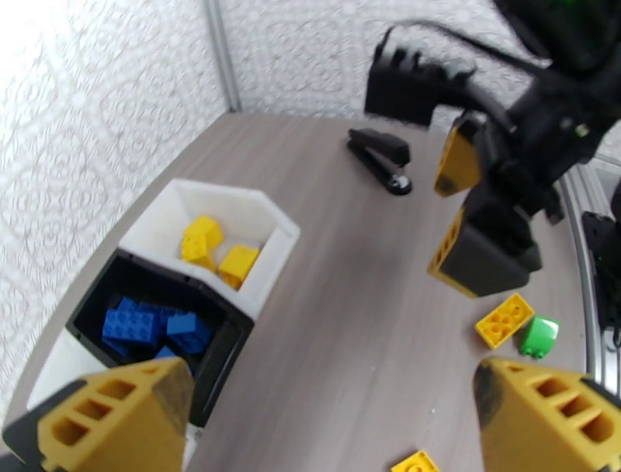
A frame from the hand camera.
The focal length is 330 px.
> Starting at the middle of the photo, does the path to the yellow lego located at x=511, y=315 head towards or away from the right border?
Towards
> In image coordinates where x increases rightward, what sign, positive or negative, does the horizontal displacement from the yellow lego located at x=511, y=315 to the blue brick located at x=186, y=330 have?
Negative
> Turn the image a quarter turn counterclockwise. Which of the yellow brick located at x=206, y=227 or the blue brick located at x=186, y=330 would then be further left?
The yellow brick
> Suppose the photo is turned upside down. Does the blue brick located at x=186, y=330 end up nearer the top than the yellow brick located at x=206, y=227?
Yes
